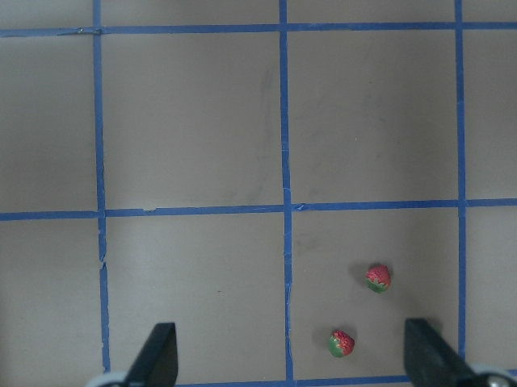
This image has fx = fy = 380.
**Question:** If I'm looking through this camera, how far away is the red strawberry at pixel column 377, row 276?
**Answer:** 48.2 cm

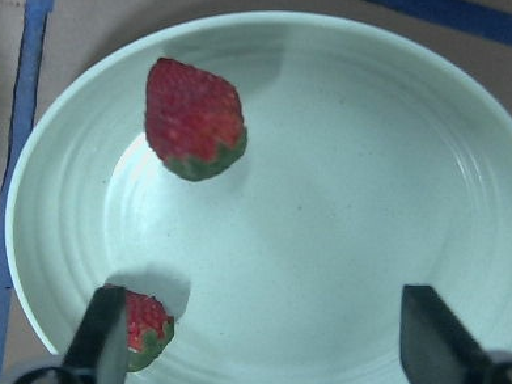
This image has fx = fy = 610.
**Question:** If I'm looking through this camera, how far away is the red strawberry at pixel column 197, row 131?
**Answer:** 18.9 cm

